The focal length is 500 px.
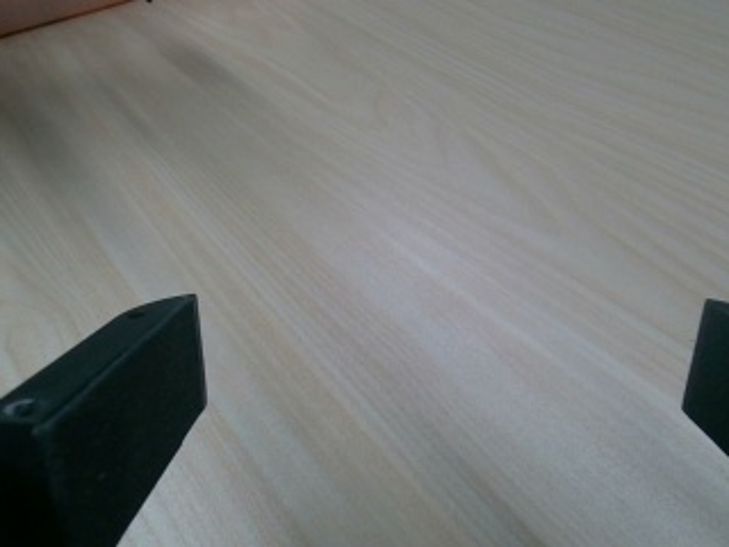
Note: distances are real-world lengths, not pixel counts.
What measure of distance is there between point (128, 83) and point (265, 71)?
71 mm

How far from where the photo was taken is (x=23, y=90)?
266mm

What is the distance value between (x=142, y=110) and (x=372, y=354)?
0.592 ft

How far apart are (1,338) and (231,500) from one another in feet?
0.323

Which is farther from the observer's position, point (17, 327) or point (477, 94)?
point (477, 94)

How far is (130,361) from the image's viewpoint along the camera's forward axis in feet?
0.207

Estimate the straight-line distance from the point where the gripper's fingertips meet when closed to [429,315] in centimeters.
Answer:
5.1

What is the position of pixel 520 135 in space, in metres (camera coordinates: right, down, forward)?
(0.072, -0.063, 0.222)

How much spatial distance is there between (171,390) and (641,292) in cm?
15.2

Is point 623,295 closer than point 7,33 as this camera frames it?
Yes

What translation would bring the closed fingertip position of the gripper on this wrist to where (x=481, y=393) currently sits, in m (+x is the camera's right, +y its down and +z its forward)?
(0.019, 0.029, 0.032)

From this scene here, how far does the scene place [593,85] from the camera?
0.247 m

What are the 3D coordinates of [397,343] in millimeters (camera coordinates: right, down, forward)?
(11, 22, 156)

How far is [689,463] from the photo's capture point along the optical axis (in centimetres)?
12.6

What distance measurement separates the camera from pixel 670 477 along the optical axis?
125 millimetres

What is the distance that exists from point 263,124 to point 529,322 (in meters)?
0.155

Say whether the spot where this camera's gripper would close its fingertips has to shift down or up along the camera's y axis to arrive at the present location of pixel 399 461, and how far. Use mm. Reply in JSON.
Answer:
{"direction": "down", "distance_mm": 44}

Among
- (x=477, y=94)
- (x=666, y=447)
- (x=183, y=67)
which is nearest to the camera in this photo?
(x=666, y=447)

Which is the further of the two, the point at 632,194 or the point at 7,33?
the point at 7,33

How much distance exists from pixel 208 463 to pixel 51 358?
0.066m

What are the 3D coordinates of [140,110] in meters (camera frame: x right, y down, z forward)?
(-0.110, -0.080, 0.249)

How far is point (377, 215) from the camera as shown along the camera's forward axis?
0.193 meters

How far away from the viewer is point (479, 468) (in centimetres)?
13.0

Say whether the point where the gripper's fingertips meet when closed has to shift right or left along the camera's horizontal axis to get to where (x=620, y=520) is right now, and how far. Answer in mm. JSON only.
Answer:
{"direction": "right", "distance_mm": 48}

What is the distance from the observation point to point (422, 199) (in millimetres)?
198

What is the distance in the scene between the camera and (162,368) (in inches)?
2.75

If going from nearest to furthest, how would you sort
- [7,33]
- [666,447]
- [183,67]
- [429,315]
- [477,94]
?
1. [666,447]
2. [429,315]
3. [477,94]
4. [183,67]
5. [7,33]
